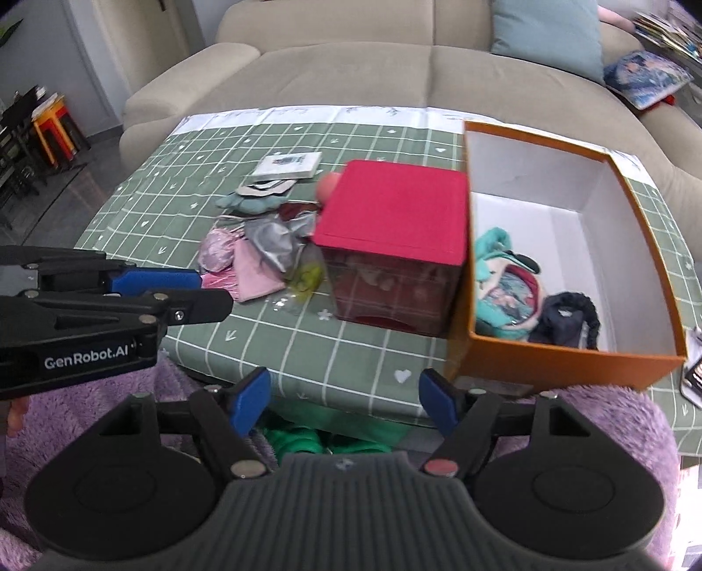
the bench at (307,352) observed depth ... 320 mm.
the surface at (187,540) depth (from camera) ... 35 mm.
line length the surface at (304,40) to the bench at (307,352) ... 1282 mm.
